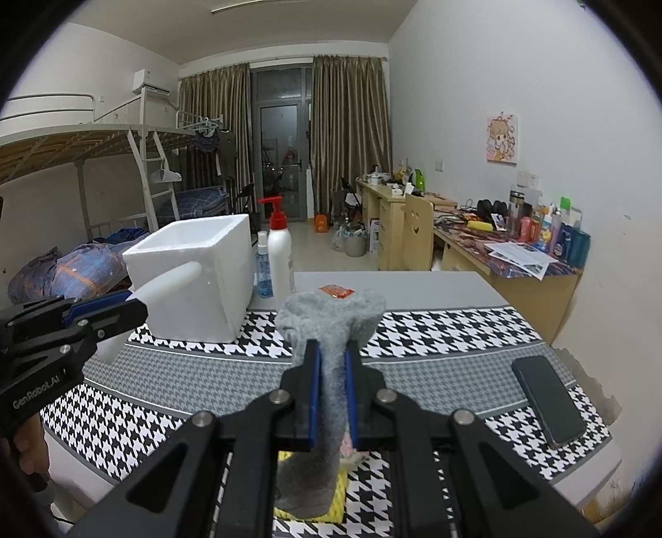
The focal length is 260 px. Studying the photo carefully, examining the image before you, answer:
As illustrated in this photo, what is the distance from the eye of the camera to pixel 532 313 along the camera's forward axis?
69.4 cm

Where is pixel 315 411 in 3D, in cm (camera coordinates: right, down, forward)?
(-0.5, 4.2, 7.4)

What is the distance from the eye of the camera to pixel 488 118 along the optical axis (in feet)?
3.657

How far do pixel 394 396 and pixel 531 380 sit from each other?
322 millimetres

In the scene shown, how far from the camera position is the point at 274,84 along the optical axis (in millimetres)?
2971

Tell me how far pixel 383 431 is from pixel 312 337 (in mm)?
69

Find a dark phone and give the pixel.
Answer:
(548, 399)

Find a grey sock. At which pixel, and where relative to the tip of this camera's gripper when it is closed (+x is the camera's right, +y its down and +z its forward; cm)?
(327,373), offset (-0.3, 0.4, -2.1)

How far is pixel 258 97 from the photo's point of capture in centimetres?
305.3

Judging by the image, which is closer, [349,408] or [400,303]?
[349,408]

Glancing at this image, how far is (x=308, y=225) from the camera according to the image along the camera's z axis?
12.583 ft

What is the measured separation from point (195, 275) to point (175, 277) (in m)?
0.019

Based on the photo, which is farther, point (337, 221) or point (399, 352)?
point (337, 221)

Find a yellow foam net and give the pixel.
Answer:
(339,493)

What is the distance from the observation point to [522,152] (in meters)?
0.918

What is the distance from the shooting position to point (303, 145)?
3.458 metres

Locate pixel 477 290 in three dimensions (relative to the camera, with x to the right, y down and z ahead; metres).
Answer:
(0.327, 0.020, 0.503)

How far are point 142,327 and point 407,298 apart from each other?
519 mm

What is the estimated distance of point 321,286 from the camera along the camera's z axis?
0.521 m
